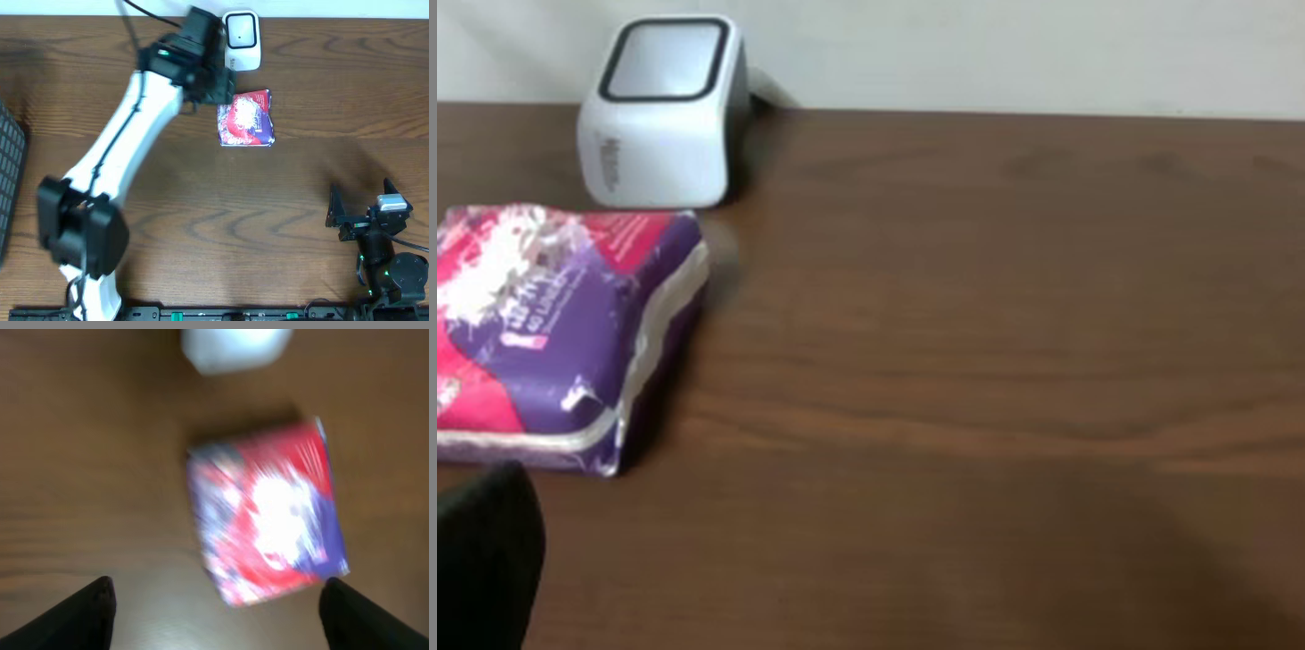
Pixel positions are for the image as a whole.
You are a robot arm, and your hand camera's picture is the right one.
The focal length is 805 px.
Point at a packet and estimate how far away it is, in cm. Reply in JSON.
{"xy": [492, 334], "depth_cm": 30.0}
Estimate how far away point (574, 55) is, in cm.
61.3
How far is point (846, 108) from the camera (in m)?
0.61
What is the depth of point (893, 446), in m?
0.33
